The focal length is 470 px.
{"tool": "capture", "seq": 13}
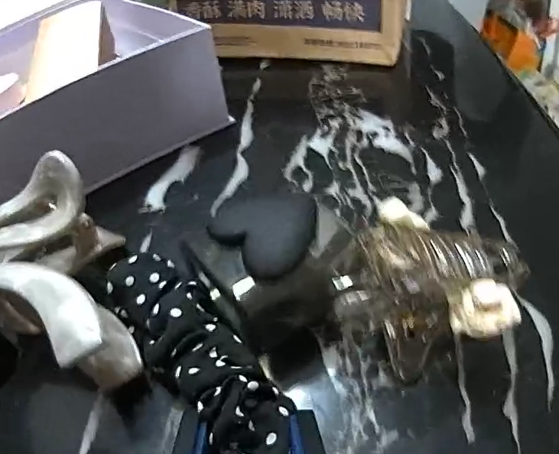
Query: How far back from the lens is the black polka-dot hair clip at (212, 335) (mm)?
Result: The range from the camera to the black polka-dot hair clip at (212, 335) is 124 millimetres.
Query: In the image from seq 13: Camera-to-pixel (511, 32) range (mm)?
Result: Pixel (511, 32) lies at roughly 1581 millimetres from the camera.
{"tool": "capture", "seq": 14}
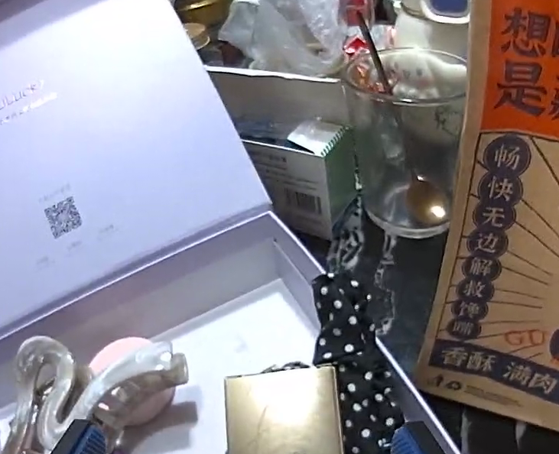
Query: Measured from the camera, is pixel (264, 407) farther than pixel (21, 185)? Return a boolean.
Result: False
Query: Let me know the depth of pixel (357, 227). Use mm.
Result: From the lens, pixel (357, 227) is about 331 millimetres away.
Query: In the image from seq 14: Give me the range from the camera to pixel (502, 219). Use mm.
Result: Along the camera's viewing axis, pixel (502, 219) is 147 millimetres out.
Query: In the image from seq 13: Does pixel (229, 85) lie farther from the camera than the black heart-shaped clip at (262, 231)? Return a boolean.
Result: True
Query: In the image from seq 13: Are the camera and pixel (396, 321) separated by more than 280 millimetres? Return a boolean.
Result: False
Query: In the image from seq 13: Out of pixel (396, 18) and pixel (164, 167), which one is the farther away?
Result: Of pixel (396, 18) and pixel (164, 167), the one farther from the camera is pixel (396, 18).
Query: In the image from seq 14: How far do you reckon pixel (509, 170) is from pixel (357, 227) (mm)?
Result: In the real scene, pixel (509, 170) and pixel (357, 227) are separated by 198 millimetres, point to point.
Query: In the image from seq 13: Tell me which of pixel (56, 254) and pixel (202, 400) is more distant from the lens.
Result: Checking pixel (56, 254) against pixel (202, 400), the farther from the camera turns out to be pixel (56, 254).
